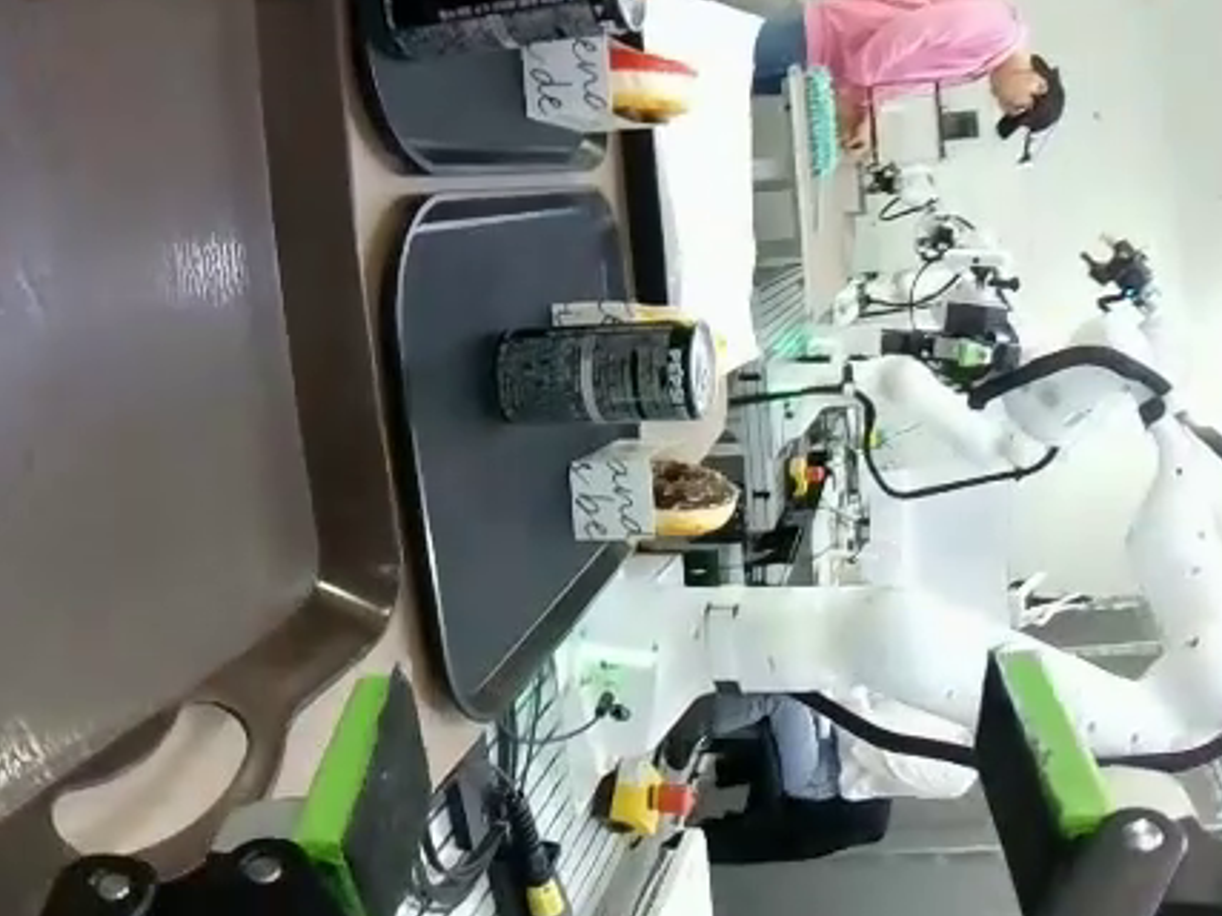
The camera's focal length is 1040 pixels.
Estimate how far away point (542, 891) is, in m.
0.837
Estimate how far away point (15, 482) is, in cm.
23.8
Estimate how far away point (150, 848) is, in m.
0.254
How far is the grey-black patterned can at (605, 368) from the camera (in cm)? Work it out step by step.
True size ≈ 5.2 cm
Endpoints: (605, 324), (605, 422)
Apparent size = 422 - 324 = 98 px
Depth = focal length × true size / apparent size = 1040 × 5.2 / 98 = 55.2 cm
